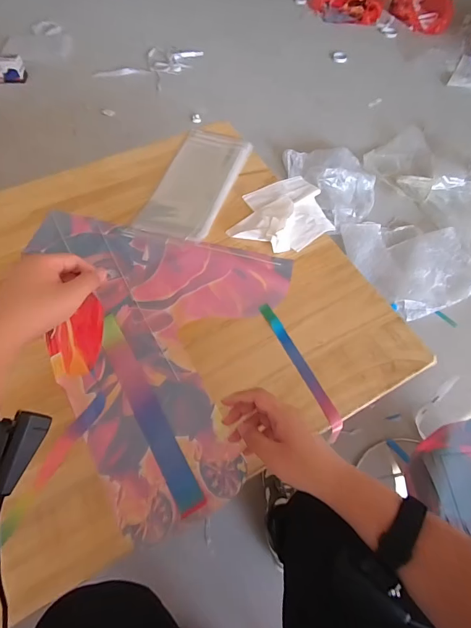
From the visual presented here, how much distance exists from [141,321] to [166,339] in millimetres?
58

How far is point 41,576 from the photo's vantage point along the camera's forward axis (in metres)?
0.46

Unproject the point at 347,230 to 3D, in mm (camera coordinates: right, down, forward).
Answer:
(421, -314, 1369)

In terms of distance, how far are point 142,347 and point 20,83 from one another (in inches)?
74.11

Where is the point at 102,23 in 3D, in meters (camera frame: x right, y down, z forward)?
(-0.755, -1.645, 2.056)

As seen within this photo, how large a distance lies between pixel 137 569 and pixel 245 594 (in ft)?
1.07

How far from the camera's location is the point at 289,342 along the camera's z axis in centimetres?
63.4

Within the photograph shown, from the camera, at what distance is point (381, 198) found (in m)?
1.50

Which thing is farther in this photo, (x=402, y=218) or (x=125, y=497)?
(x=402, y=218)

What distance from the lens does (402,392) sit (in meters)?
1.12

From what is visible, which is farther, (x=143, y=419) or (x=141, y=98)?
(x=141, y=98)

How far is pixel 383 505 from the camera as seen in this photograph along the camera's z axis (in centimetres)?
35.9

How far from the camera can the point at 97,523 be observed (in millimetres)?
497

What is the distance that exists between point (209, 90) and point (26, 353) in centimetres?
171.9

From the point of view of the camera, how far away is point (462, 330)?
1213 mm

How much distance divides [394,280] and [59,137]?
156.0 cm

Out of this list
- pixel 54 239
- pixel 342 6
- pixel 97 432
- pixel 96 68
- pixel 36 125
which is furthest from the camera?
pixel 342 6

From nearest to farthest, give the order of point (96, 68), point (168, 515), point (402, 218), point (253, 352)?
point (168, 515), point (253, 352), point (402, 218), point (96, 68)

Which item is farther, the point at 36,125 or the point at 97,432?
the point at 36,125

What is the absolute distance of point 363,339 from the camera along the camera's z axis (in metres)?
0.64

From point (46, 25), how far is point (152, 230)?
212.7 centimetres

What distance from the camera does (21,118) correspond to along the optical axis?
1.68 metres

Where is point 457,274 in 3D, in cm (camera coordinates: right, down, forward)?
(77.6, -14.0, 127.0)
